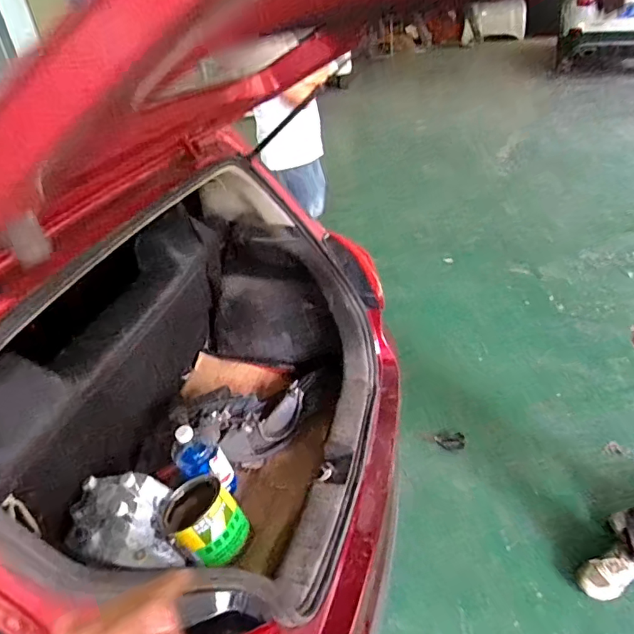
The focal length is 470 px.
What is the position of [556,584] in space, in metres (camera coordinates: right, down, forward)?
(0.743, 0.828, 1.452)

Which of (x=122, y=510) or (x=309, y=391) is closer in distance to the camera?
(x=122, y=510)

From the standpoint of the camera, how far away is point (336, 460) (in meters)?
1.165

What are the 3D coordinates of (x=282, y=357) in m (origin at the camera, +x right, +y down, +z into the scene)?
(-0.120, 0.140, 1.623)

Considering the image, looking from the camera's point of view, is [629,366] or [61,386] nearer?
[61,386]

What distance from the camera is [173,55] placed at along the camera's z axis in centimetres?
27.8

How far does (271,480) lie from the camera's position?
131.9cm

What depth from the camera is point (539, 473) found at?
5.834 feet

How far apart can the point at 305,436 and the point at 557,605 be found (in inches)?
36.32

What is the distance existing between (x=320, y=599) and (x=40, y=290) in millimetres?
757

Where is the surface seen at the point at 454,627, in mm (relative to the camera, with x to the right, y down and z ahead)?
(411, 928, 1401)

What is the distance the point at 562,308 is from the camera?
263.0 centimetres

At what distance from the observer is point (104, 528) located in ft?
3.481

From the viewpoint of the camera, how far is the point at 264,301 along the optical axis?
5.231 feet

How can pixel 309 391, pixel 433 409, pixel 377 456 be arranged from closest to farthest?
pixel 377 456 < pixel 309 391 < pixel 433 409

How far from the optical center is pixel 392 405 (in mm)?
1358

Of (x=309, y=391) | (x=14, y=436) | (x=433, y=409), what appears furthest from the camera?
(x=433, y=409)

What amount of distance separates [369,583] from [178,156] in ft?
3.407

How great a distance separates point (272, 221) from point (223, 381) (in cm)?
60.6

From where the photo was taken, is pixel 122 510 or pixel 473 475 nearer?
pixel 122 510

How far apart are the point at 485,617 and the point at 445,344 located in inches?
53.95

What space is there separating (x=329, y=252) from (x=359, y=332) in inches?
9.73

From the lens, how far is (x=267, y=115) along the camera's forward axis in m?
2.234
